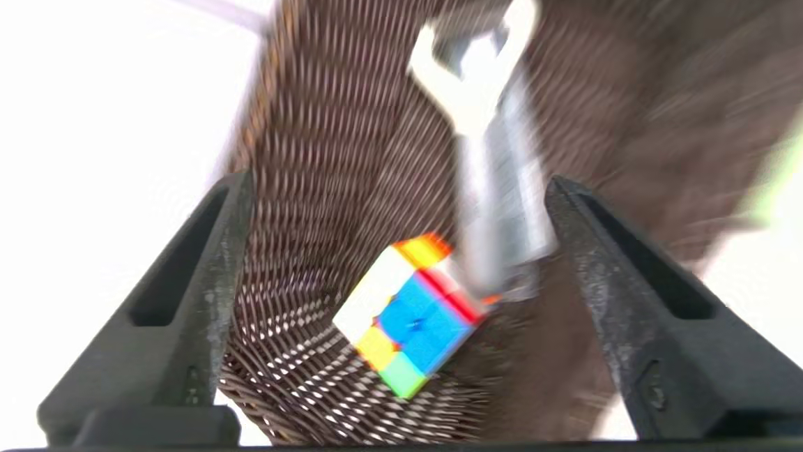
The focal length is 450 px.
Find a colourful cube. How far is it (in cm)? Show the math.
Pixel: (407, 317)
Opposite edges: (365, 359), (453, 263)
Apparent size = sqrt((453 - 365)^2 + (359 - 263)^2) = 130 px
Real size ≈ 7.2 cm
Depth = focal length * real size / apparent size = 450 * 7.2 / 130 = 24.9 cm
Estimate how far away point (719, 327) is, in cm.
7.4
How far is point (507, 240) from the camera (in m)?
0.24
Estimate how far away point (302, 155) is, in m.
0.27
